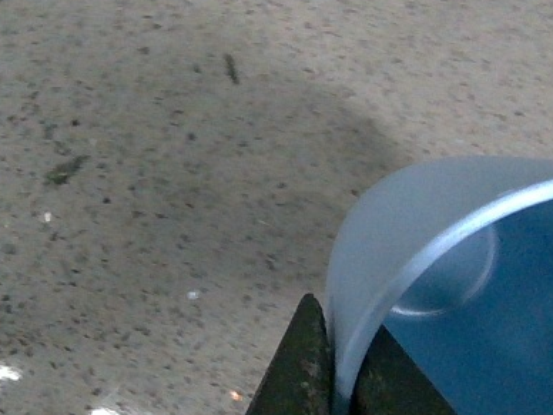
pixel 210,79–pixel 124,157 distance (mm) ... 41
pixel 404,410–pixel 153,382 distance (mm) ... 130
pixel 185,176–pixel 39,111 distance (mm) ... 50
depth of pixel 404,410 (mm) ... 71
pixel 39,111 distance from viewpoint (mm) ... 178
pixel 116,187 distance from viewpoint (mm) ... 185
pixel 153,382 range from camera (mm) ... 185
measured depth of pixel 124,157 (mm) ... 187
